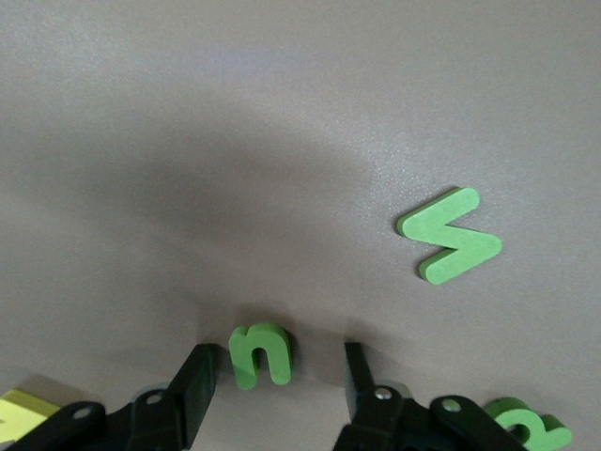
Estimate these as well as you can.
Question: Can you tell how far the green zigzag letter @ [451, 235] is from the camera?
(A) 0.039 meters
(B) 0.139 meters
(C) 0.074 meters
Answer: B

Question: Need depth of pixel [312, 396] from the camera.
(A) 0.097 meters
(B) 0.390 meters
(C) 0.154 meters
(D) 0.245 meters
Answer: C

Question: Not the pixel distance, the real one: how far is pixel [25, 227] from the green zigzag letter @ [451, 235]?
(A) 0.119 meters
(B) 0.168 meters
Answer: B

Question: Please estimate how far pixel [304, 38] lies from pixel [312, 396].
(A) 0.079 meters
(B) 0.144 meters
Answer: B

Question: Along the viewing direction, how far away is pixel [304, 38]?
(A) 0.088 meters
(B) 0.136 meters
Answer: B

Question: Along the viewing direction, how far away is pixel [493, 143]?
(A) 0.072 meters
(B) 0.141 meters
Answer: B

